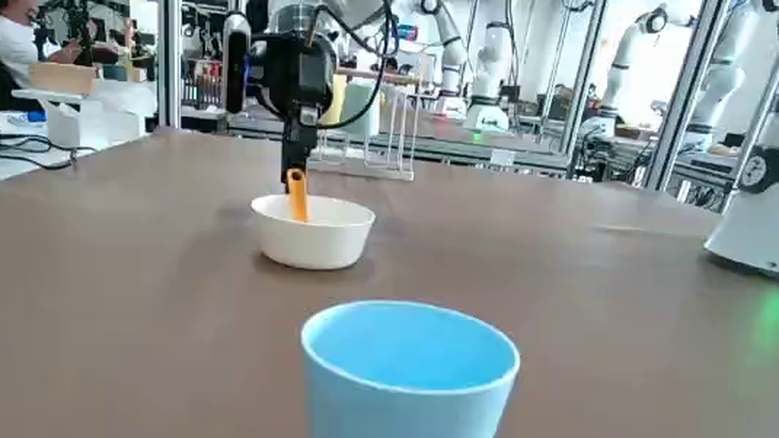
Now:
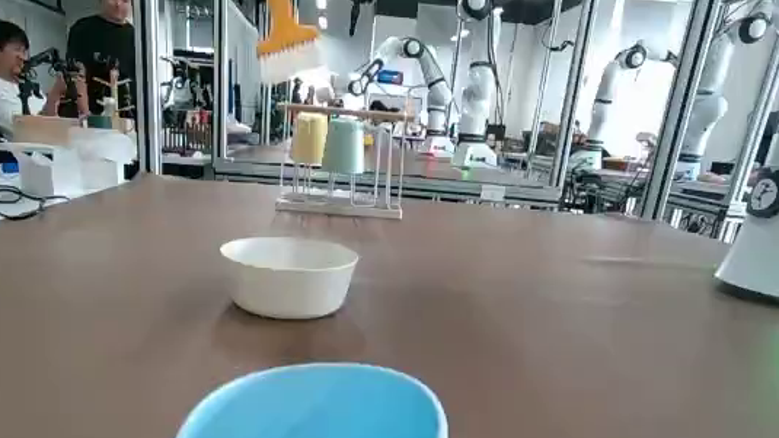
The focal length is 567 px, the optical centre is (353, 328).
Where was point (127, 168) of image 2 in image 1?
[148, 121]
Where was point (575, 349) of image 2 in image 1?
[565, 306]
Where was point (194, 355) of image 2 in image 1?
[232, 296]
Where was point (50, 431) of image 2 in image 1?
[122, 351]
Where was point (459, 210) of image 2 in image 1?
[468, 173]
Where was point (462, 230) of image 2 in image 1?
[470, 194]
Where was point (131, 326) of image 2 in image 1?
[175, 270]
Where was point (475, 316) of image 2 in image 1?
[477, 273]
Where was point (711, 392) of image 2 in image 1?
[678, 345]
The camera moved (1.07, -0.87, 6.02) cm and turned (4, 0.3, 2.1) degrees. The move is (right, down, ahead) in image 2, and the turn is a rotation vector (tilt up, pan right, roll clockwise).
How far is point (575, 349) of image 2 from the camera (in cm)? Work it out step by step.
In image 1: (565, 306)
Lens distortion: small
Without the rotation = (565, 306) rotated by (-4, -0.3, -2.1) degrees = (561, 338)
Shift in x = 561 - 575 = -14 px
Pixels from centre = 561 - 353 = 208 px
Depth = (focal length × move right - pixels from centre × move ahead) / shift = (567 × 1.07 - 208 × 6.02) / (-14) = (606.69 - 1252.16) / (-14) = -645.47 / (-14) = 46.1 cm
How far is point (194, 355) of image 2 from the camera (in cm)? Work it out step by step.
In image 1: (232, 296)
Lens distortion: small
Without the rotation = (232, 296) rotated by (-4, -0.3, -2.1) degrees = (229, 340)
Shift in x = 229 - 194 = 35 px
Pixels from centre = 229 - 353 = -124 px
Depth = (focal length × move right - pixels from centre × move ahead) / shift = (567 × 1.07 - (-124) × 6.02) / 35 = (606.69 - (-746.48)) / 35 = 1353.17 / 35 = 38.7 cm
